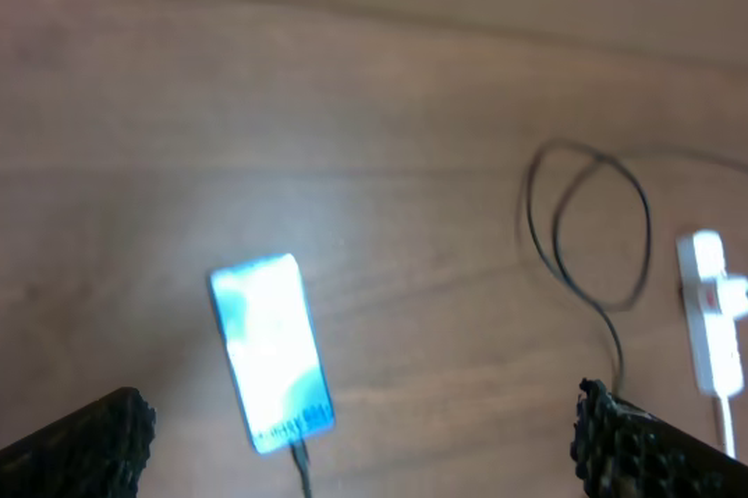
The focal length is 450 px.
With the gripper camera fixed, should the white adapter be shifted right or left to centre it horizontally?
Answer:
left
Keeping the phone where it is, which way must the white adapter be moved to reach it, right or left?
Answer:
left
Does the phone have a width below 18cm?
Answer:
Yes
